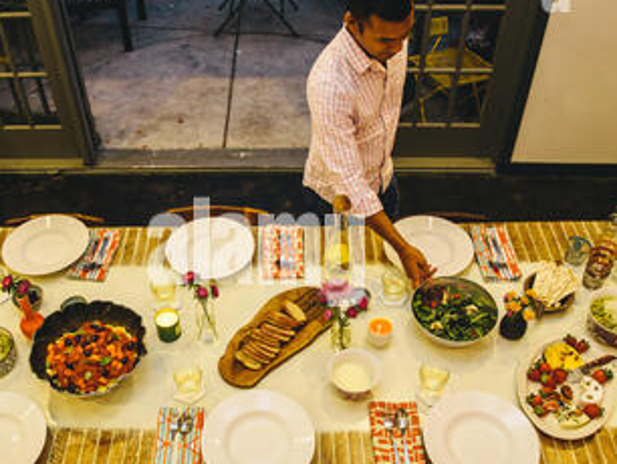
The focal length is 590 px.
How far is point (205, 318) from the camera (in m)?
2.115
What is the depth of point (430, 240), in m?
2.340
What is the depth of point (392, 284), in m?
2.166
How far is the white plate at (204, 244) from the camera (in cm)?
236.5
